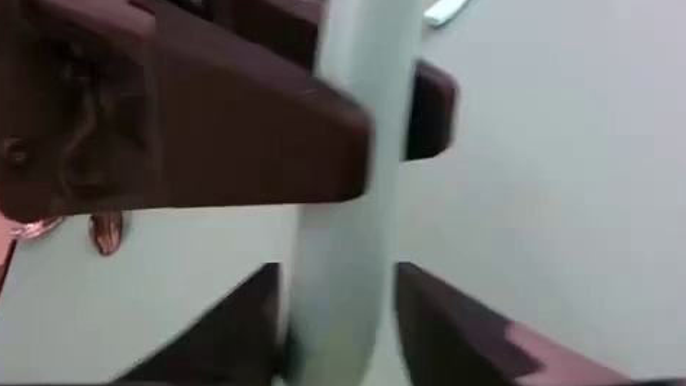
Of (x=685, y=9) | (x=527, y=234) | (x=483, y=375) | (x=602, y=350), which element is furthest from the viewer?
(x=685, y=9)

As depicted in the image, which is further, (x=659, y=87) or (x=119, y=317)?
(x=119, y=317)

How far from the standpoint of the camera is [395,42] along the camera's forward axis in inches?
3.01

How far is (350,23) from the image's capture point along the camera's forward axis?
0.249ft

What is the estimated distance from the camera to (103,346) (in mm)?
340

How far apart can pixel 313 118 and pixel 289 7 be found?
43 mm

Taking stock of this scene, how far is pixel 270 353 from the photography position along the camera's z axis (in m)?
0.085

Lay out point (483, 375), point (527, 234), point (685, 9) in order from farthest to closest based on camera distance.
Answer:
point (685, 9)
point (527, 234)
point (483, 375)

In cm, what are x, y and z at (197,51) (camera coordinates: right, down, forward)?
(-2.2, -2.1, 6.9)

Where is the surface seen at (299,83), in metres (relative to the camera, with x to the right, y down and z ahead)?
(-0.006, -0.016, 0.069)

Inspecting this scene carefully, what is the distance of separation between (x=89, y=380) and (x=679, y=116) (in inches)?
16.51

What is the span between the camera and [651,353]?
0.220 m

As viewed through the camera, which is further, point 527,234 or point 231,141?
point 527,234

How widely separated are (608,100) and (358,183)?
29.1cm

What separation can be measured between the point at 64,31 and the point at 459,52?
347mm

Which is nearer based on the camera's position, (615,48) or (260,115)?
(260,115)

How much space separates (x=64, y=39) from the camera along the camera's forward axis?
0.084 metres

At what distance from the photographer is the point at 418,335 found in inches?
3.64

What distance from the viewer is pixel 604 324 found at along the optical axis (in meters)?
0.234

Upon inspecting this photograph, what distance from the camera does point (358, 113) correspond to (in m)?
0.071

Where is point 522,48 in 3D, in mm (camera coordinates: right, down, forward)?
(132, -106, 363)

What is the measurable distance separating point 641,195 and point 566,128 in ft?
0.206
